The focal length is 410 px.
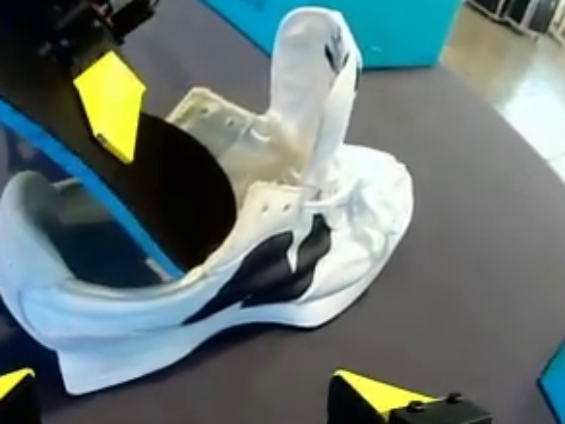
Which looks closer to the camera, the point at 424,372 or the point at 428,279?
the point at 424,372

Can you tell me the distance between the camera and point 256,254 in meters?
0.196

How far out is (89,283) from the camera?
0.515 feet

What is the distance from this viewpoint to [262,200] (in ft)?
0.579

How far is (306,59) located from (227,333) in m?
0.168

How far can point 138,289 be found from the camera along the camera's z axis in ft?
0.535

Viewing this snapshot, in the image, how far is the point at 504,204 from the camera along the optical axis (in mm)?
417

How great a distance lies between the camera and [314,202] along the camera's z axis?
0.691ft

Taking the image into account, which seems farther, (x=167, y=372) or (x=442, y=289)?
(x=442, y=289)

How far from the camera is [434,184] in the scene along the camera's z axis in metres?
0.400

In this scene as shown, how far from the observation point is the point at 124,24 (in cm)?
19.1

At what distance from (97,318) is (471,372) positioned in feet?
0.866

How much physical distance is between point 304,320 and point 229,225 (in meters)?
0.102

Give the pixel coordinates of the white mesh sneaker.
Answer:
(217, 258)

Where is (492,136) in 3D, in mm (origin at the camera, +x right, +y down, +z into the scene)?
(300, -105, 514)

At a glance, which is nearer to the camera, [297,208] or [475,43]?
[297,208]

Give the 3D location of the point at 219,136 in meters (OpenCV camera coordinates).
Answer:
(-0.034, -0.041, 0.219)

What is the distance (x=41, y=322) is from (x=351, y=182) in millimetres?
175
